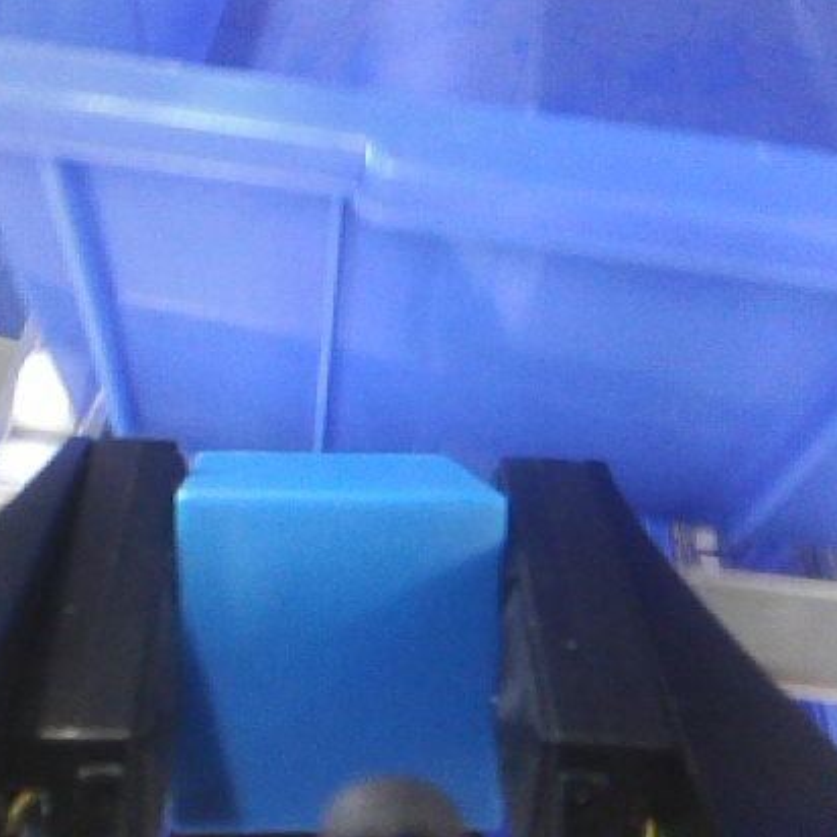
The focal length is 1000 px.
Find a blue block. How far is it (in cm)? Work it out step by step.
Pixel: (338, 598)
Opposite edges: (339, 786), (341, 457)
Size in pixels = sqrt((341 - 339)^2 + (786 - 457)^2) = 329 px
True size ≈ 3.5 cm
Distance from the camera = focal length * true size / size in pixels = 1000 * 3.5 / 329 = 10.6 cm
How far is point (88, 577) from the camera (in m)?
0.099
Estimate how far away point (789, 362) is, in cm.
25.4
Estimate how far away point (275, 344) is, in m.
0.285
